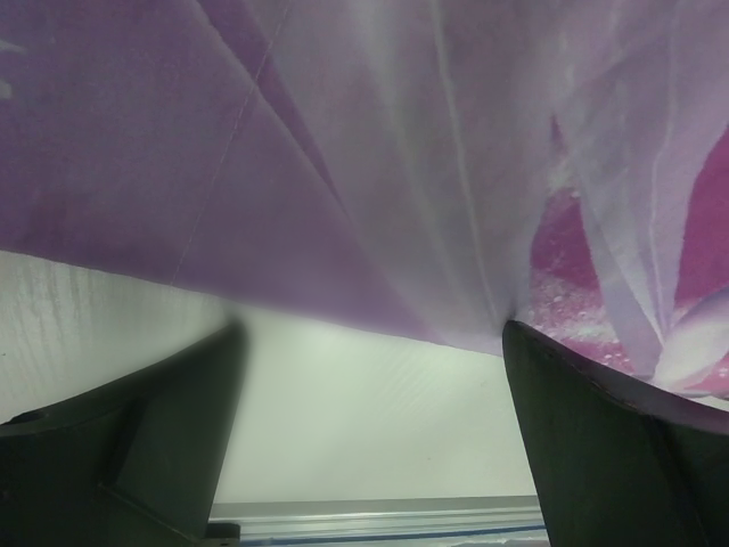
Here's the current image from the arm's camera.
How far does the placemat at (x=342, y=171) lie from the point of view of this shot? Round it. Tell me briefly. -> Along the camera's viewing axis, the placemat at (x=342, y=171) is 10 cm out.
